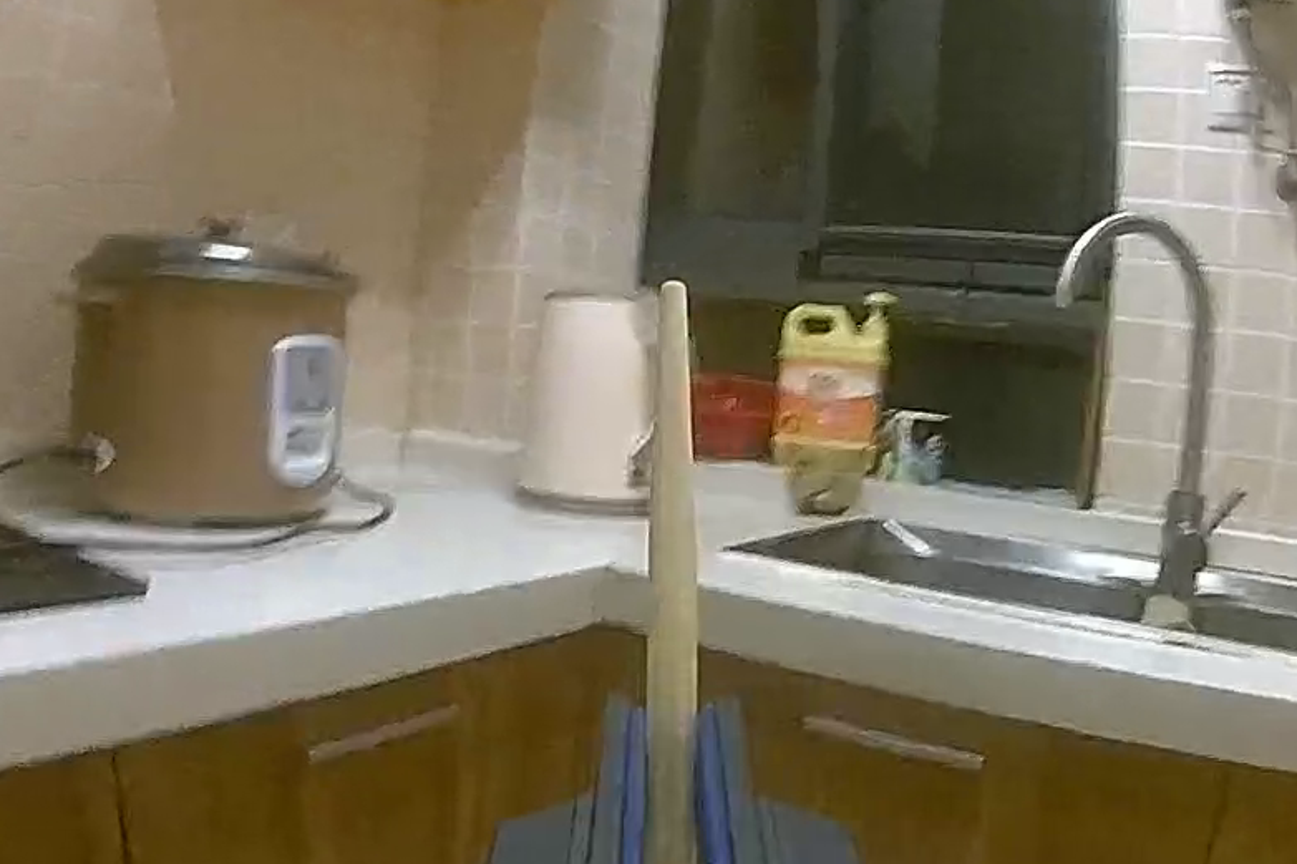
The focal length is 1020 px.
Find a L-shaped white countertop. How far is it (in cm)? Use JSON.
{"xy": [380, 591], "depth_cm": 67.5}
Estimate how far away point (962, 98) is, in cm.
132.3
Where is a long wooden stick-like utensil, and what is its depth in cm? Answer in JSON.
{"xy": [674, 574], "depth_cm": 13.6}
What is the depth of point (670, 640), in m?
0.131
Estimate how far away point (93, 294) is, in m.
0.753
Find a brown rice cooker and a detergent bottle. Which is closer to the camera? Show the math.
Brown rice cooker: at (214, 392), depth ≈ 77.0 cm
Detergent bottle: at (828, 392), depth ≈ 139.4 cm
Depths: 77.0 < 139.4
Closer to the camera: brown rice cooker
